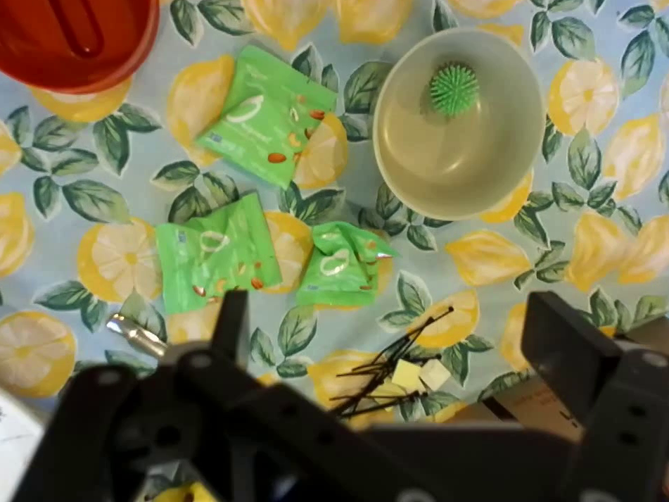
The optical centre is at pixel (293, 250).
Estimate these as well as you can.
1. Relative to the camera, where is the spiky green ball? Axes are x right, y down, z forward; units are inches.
(5.2, -5.1, 16.5)
